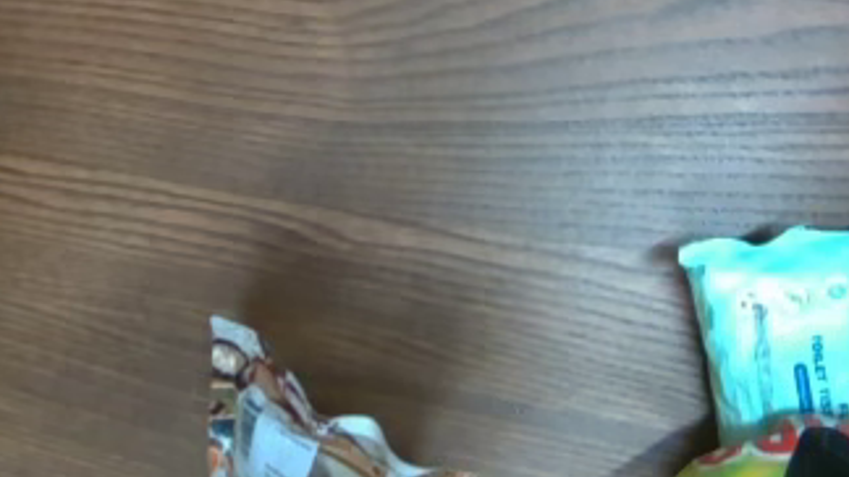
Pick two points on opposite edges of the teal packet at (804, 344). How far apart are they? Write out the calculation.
Physical size ≈ 7.1 cm
Endpoints: (792, 229), (811, 412)
Apparent size = √((811 - 792)² + (412 - 229)²) = 184 px
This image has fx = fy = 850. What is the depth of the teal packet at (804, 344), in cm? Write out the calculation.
Distance from the camera = focal length × physical size / apparent size = 850 × 7.1 / 184 = 32.8 cm
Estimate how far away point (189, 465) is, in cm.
40.0
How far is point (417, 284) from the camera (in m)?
0.385
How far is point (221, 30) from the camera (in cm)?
40.8
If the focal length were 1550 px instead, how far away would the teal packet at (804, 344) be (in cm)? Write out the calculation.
Distance from the camera = focal length × physical size / apparent size = 1550 × 7.1 / 184 = 59.8 cm
